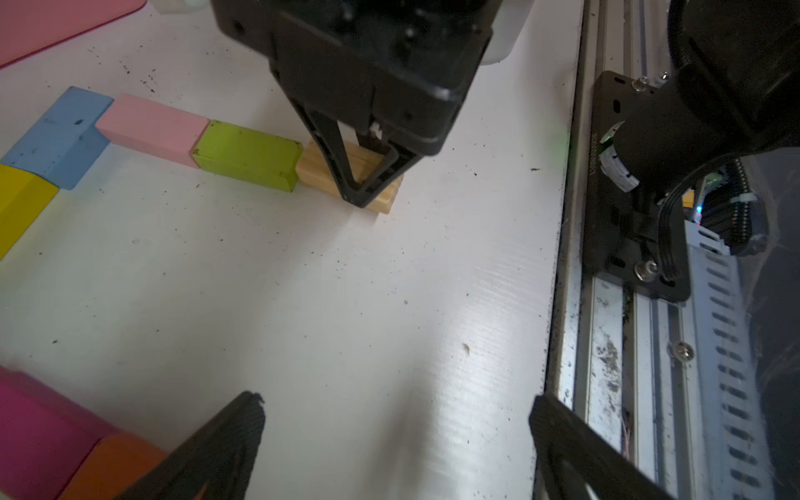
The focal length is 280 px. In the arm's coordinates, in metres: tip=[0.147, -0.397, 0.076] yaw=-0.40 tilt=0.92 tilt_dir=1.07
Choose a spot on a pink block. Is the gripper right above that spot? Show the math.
Pink block: at (140, 123)
Going straight down, the gripper lands at: (385, 400)
Gap right in the image ≈ -0.159 m
Gap up in the image ≈ 0.147 m
Image right, in the arm's axes = (cos(yaw), sin(yaw)) = (cos(-0.40), sin(-0.40)) = (0.921, -0.389)
Image up, in the arm's axes = (-sin(yaw), cos(yaw)) = (0.389, 0.921)
Move = gap right × image right + gap up × image up = -0.159 × (0.921, -0.389) + 0.147 × (0.389, 0.921) = (-0.089, 0.197) m
New position = tip + move = (0.147, -0.397) + (-0.089, 0.197) = (0.058, -0.200) m
Distance to move = √((-0.089)² + 0.197²) = 0.216 m
Lined up (within 0.02 m)? 0.216 ≥ 0.02, so no
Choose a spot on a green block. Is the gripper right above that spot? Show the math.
Green block: at (243, 153)
Going straight down, the gripper lands at: (385, 400)
Gap right in the image ≈ -0.094 m
Gap up in the image ≈ 0.132 m
Image right, in the arm's axes = (cos(yaw), sin(yaw)) = (cos(-0.40), sin(-0.40)) = (0.921, -0.389)
Image up, in the arm's axes = (-sin(yaw), cos(yaw)) = (0.389, 0.921)
Move = gap right × image right + gap up × image up = -0.094 × (0.921, -0.389) + 0.132 × (0.389, 0.921) = (-0.035, 0.158) m
New position = tip + move = (0.147, -0.397) + (-0.035, 0.158) = (0.112, -0.239) m
Distance to move = √((-0.035)² + 0.158²) = 0.162 m
Lined up (within 0.02 m)? 0.162 ≥ 0.02, so no
